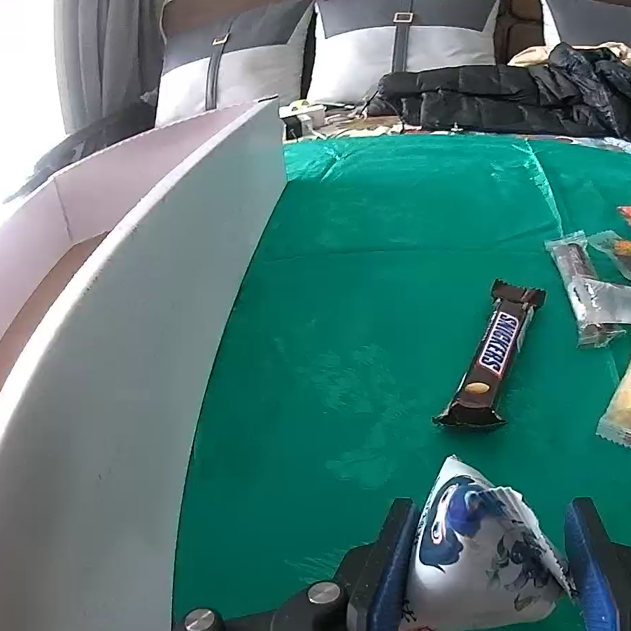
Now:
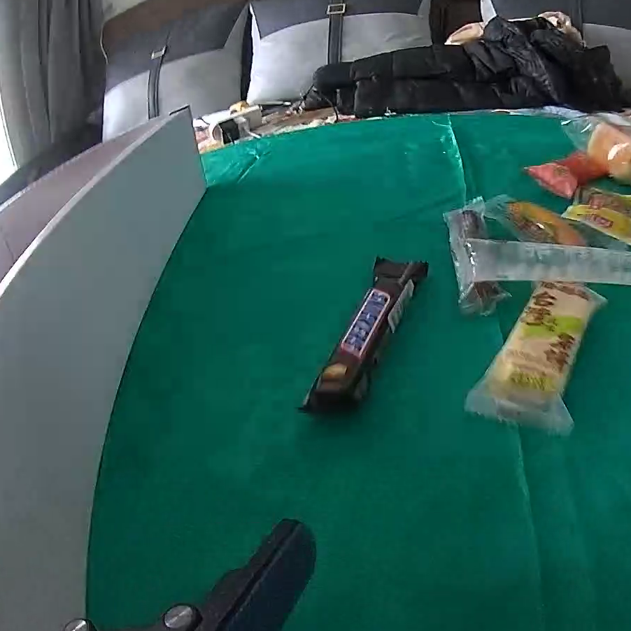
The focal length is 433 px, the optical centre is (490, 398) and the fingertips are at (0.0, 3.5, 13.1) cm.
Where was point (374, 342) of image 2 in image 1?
[508, 363]
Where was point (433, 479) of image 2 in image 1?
[569, 497]
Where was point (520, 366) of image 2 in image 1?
out of view
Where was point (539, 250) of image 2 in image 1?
out of view
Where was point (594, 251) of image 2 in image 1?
out of view
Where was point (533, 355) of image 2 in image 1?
out of view
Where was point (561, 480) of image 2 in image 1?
out of view
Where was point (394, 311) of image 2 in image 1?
[521, 335]
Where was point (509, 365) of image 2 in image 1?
out of view
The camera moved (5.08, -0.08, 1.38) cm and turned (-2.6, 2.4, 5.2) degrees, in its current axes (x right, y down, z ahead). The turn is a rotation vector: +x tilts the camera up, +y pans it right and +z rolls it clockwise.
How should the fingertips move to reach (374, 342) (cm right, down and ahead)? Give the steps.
Same point in image 1: (508, 363)
Lens distortion: small
With the camera's turn undone = (508, 363) rotated by (2.6, -2.4, -5.2) degrees = (486, 343)
Disparity in x = 486 − 374 = 112 px
Pixels from centre = 486 − 490 = -4 px
Depth = (focal length × move right − pixels from centre × move ahead) ÷ disparity = (433 × 5.08 − (-4) × 1.38) ÷ 112 = (2199.64 − (-5.52)) ÷ 112 = 2205.16 ÷ 112 = 19.7 cm
Right of the camera = (x − centre x) × depth ÷ focal length = (374 − 490) × 19.7 ÷ 433 = -5.3 cm
Down from the camera = (y − centre y) × depth ÷ focal length = (342 − 398) × 19.7 ÷ 433 = -2.5 cm
From the fingertips = (right, down, depth) − fingertips = (-5.3, -2.5, 19.7) − (0.0, 3.5, 13.1) = (-5.3, -6.0, 6.6) cm
If I closed now, would that point be between the fingertips? no
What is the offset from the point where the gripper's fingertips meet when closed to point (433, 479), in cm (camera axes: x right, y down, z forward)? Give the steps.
Same point in image 1: (569, 497)
Lens distortion: small
With the camera's turn undone = (569, 497) rotated by (2.6, -2.4, -5.2) degrees = (557, 469)
Disparity in x = 557 − 433 = 124 px
Pixels from centre = 557 − 490 = 67 px
Depth = (focal length × move right − pixels from centre × move ahead) ÷ disparity = (433 × 5.08 − 67 × 1.38) ÷ 124 = (2199.64 − 92.46) ÷ 124 = 2107.18 ÷ 124 = 17.0 cm
Right of the camera = (x − centre x) × depth ÷ focal length = (433 − 490) × 17.0 ÷ 433 = -2.2 cm
Down from the camera = (y − centre y) × depth ÷ focal length = (479 − 398) × 17.0 ÷ 433 = 3.2 cm
From the fingertips = (right, down, depth) − fingertips = (-2.2, 3.2, 17.0) − (0.0, 3.5, 13.1) = (-2.2, -0.3, 3.9) cm
If I closed now, would that point be between the fingertips? no
